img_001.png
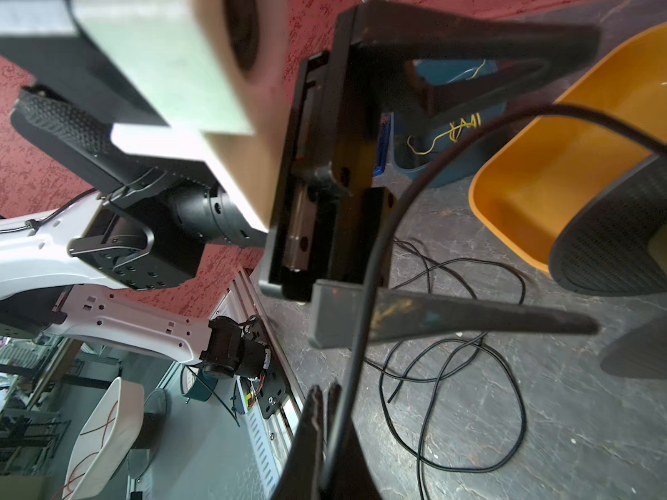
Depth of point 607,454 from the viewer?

That's 9.6 inches.

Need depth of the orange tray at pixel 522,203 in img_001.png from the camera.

About 14.3 inches.

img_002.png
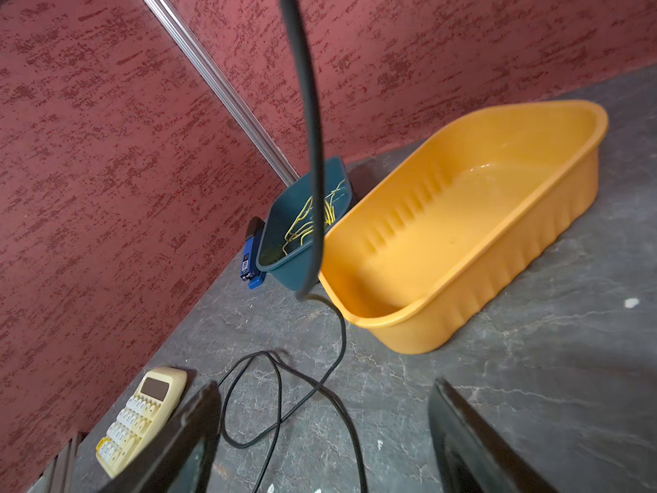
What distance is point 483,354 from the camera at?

Close to 8.1 inches.

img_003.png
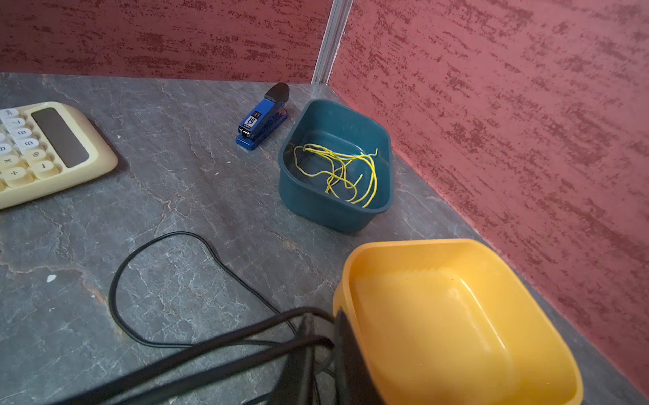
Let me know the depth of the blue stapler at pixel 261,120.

Estimated at 14.8 inches.

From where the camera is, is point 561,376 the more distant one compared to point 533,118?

No.

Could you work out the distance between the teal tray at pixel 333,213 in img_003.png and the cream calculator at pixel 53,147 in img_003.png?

Approximately 12.6 inches.

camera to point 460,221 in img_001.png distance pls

That's 16.3 inches.

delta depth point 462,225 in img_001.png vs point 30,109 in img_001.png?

My estimate is 11.4 inches.

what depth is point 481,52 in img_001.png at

That's 4.0 inches.

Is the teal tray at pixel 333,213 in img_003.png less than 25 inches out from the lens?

Yes.

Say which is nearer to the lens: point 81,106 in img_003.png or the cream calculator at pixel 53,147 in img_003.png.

The cream calculator at pixel 53,147 in img_003.png, I think.

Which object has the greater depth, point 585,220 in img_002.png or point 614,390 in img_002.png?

I'd go with point 585,220 in img_002.png.

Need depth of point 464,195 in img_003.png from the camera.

18.4 inches.

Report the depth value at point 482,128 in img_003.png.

I'd say 16.3 inches.

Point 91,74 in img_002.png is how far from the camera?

Approximately 21.6 inches.

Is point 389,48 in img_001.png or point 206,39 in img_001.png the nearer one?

Point 206,39 in img_001.png is nearer the lens.

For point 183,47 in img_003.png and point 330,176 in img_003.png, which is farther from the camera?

Point 183,47 in img_003.png is further.

